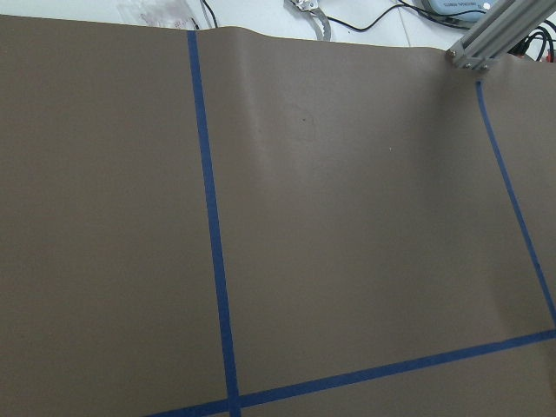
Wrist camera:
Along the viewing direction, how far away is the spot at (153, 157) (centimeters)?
Approximately 40.6 cm.
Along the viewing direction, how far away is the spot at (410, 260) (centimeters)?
Approximately 45.5 cm.
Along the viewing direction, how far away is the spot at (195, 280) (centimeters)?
Approximately 37.9 cm.
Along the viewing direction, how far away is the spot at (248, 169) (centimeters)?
Approximately 43.3 cm.
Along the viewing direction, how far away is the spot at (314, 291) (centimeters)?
Approximately 41.0 cm.
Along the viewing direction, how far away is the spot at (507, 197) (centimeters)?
Approximately 53.0 cm.
